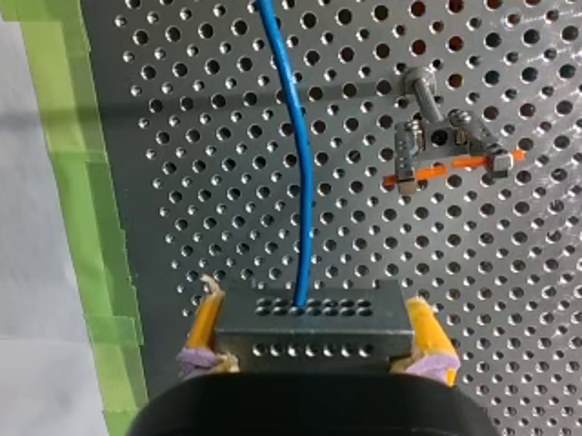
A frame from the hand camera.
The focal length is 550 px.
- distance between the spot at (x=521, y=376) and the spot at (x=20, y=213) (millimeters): 373
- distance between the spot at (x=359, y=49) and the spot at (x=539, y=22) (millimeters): 97
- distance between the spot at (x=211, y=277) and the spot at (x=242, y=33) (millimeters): 163
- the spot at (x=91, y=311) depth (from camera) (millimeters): 416
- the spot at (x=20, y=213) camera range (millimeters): 396
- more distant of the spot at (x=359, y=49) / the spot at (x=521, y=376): spot at (x=521, y=376)
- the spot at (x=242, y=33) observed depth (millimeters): 324
